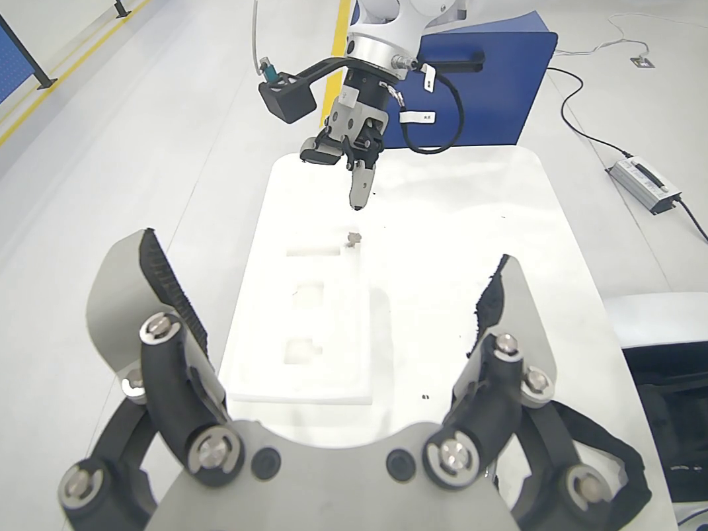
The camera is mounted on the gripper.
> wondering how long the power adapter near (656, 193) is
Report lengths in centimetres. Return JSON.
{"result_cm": 28.4}
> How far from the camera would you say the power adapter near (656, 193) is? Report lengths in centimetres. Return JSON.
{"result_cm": 123.1}
